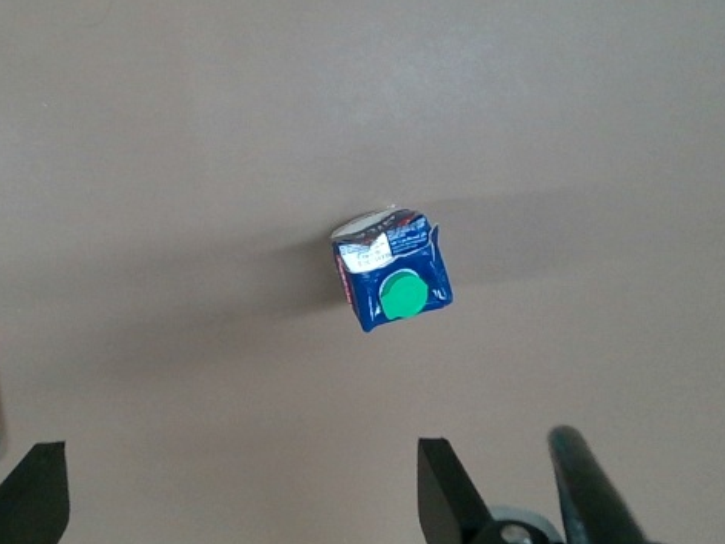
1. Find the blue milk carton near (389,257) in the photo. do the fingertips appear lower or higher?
lower
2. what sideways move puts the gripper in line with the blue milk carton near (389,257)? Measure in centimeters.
right by 8.7 centimeters
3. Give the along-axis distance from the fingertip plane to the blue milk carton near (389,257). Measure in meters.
roughly 0.248 meters
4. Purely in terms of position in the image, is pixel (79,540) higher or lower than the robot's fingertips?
lower
